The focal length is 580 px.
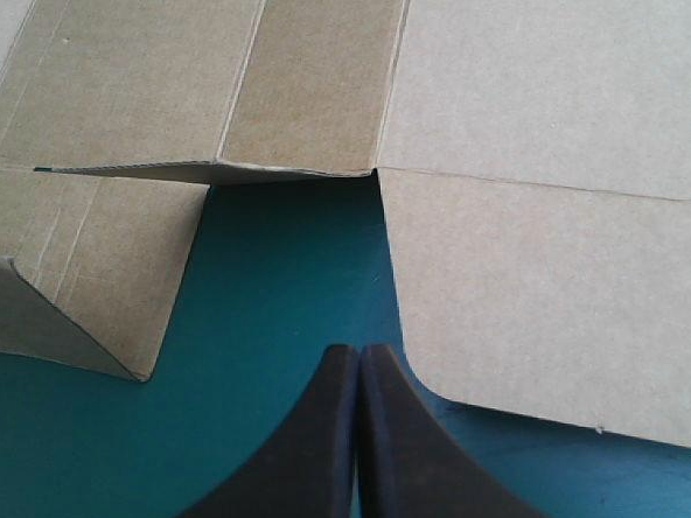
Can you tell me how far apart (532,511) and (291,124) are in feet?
0.837

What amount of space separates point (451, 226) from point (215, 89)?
158mm

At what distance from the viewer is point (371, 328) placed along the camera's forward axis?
25.8 cm

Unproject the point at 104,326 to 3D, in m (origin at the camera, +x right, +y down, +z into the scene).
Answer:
(-0.121, 0.034, 0.296)

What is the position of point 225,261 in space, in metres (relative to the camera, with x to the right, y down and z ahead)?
(-0.060, 0.001, 0.291)

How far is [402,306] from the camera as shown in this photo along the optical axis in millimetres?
248

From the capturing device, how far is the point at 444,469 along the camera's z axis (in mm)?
76

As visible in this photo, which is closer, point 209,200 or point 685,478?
point 685,478

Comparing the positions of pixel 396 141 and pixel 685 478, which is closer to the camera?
pixel 685 478

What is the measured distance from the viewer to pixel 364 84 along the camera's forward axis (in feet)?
0.957

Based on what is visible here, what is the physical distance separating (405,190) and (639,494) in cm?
14.9

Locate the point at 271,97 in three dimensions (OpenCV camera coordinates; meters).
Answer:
(-0.040, -0.087, 0.306)

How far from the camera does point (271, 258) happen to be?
0.284 meters

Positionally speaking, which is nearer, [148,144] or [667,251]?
[667,251]

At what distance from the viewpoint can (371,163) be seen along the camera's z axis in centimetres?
27.4

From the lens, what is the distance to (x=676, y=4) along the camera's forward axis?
258 millimetres

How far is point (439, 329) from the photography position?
0.789ft

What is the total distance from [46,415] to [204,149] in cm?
15.4

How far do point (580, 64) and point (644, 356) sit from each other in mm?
133

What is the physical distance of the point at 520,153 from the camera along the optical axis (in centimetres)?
25.7

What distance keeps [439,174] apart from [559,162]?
52mm
